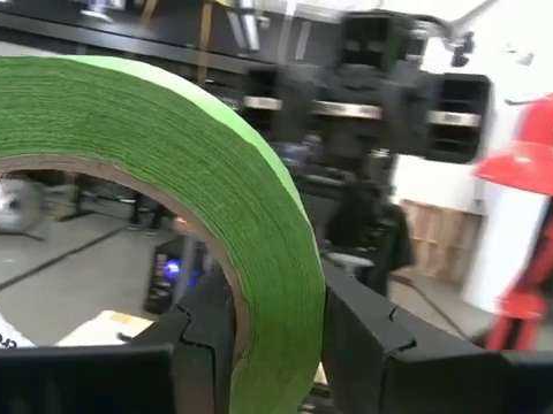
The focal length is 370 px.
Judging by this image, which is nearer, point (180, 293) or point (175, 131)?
point (175, 131)

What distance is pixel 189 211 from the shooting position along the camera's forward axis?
8.0cm

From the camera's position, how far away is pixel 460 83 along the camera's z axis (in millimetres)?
270

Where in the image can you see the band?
(104, 127)

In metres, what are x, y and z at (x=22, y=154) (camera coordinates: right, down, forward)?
(-0.054, -0.011, 0.074)

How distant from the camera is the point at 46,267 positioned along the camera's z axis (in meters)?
2.89

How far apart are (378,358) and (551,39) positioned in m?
5.22

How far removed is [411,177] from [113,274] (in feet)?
12.99

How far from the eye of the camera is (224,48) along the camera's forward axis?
15.822 ft

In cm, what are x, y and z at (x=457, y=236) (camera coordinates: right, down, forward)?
(237.4, 38.8, 510.8)

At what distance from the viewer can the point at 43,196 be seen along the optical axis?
3372 mm

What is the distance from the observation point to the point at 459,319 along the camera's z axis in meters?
4.00

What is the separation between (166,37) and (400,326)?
5.46 meters

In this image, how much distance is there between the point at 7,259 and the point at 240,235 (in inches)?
139.93

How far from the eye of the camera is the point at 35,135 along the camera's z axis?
0.239 ft

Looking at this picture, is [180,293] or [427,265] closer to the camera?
[180,293]

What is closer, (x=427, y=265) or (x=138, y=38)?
(x=138, y=38)

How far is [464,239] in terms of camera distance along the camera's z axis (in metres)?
5.08
